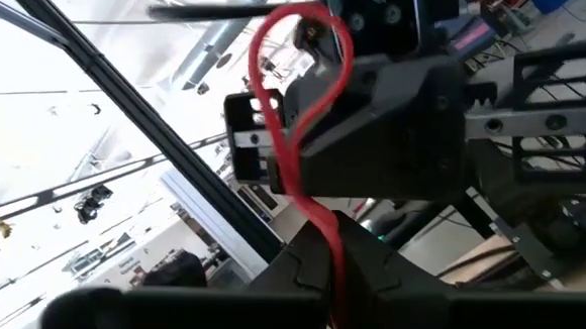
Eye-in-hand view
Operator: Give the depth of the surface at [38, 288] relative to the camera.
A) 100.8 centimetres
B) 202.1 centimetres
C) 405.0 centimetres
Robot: C) 405.0 centimetres
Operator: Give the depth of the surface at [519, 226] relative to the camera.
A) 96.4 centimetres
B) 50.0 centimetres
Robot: B) 50.0 centimetres
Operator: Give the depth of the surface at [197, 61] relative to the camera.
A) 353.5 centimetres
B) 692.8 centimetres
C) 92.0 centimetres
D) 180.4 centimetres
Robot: A) 353.5 centimetres
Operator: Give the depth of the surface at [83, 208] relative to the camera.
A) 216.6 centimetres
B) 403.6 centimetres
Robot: B) 403.6 centimetres
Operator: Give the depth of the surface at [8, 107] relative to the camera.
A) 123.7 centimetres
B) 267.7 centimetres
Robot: B) 267.7 centimetres
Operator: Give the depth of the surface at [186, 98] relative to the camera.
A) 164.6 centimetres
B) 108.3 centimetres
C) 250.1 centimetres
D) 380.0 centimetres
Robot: D) 380.0 centimetres
